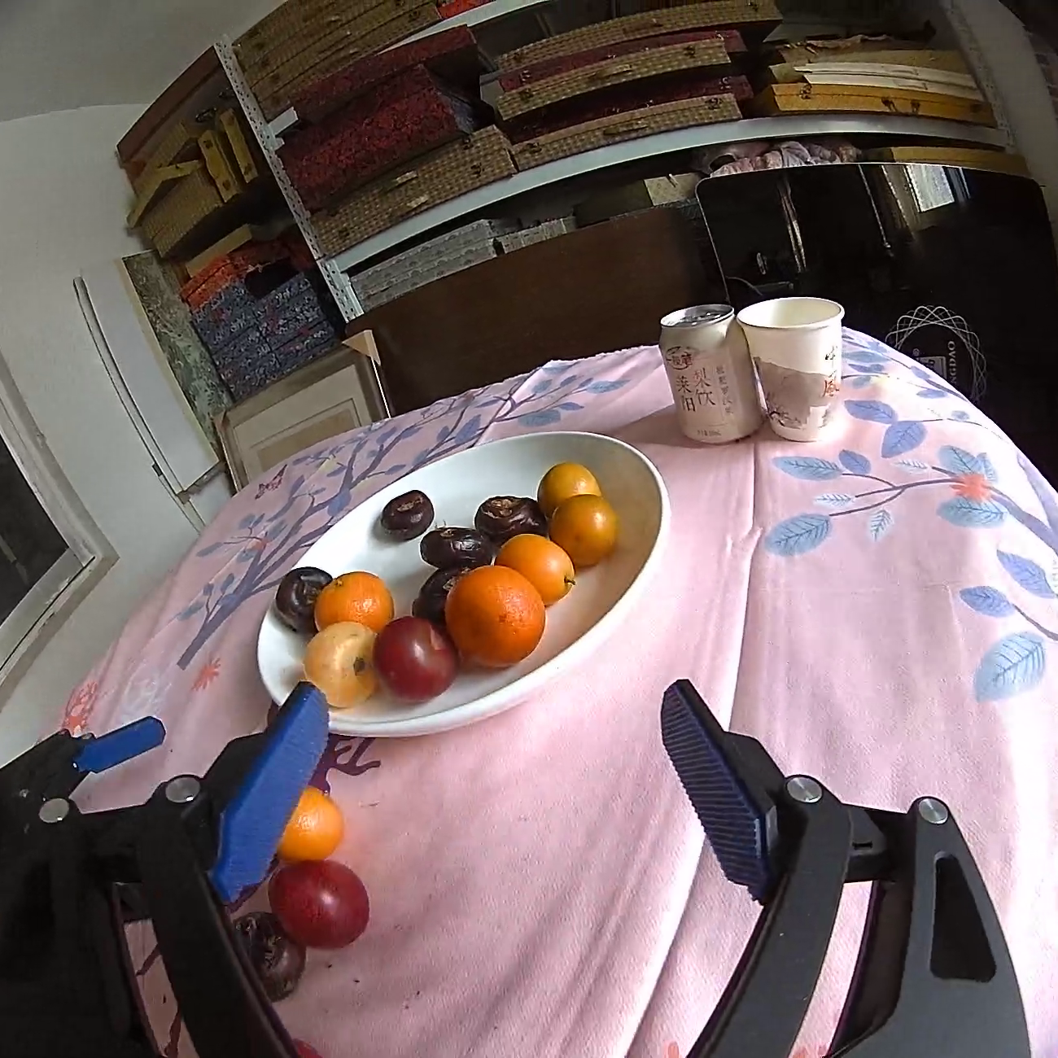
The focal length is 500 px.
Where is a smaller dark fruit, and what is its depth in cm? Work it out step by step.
Location: (409, 512)
Edge pixels: (383, 528), (431, 504)
Size in pixels = √((431 - 383)² + (528 - 504)²) = 54 px
Real size ≈ 4.0 cm
Depth = focal length × real size / size in pixels = 500 × 4.0 / 54 = 37.0 cm
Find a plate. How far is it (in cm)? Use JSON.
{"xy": [459, 483], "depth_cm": 38.4}
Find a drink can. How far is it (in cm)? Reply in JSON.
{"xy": [703, 343], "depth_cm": 28.3}
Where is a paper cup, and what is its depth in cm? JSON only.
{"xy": [793, 336], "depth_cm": 23.5}
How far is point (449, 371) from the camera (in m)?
1.198
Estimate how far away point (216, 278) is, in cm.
125.7
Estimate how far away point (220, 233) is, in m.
1.228
